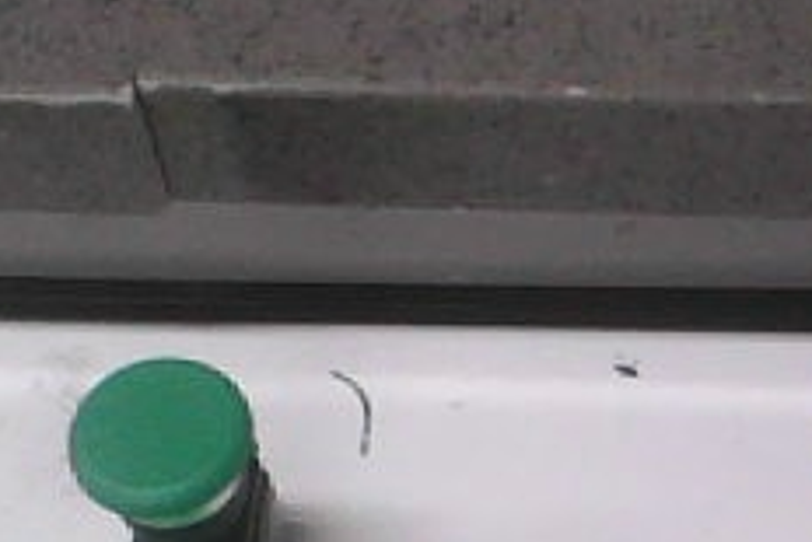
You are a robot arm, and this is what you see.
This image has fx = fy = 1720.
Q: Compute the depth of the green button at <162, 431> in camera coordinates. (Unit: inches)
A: approx. 13.9 inches
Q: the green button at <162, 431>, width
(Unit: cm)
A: approx. 3.7 centimetres
